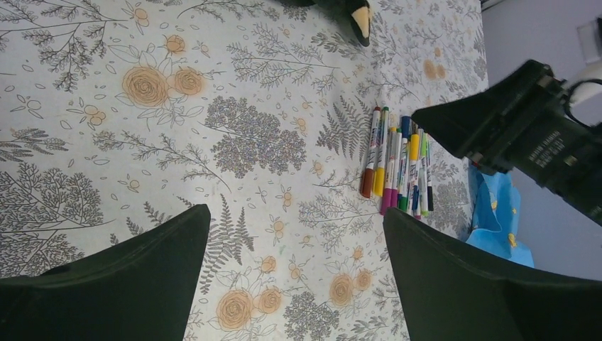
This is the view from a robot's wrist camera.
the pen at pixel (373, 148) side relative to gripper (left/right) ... Right.
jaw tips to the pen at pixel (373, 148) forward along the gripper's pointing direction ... 0.240 meters.
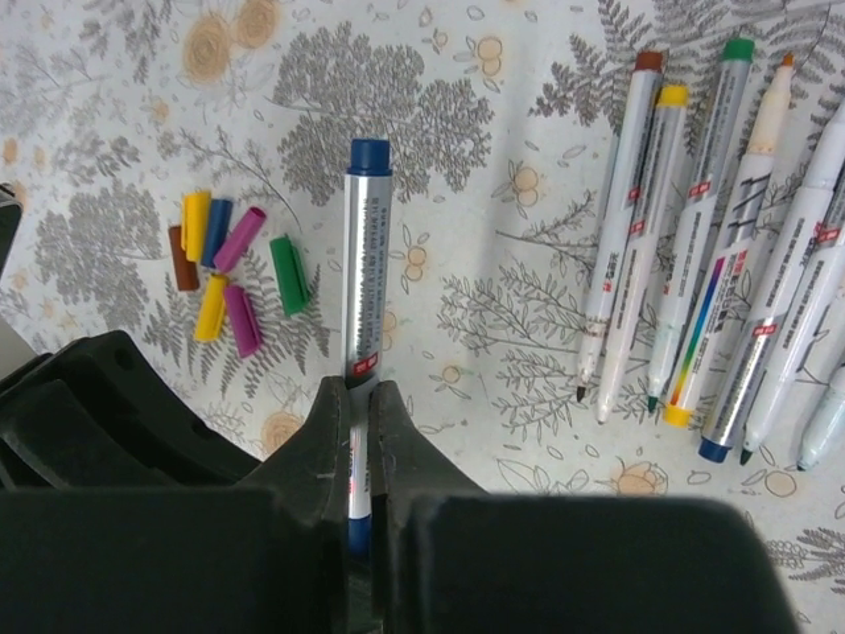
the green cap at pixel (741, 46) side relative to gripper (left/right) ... Right.
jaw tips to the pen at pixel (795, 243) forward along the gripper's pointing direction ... 0.059 meters.
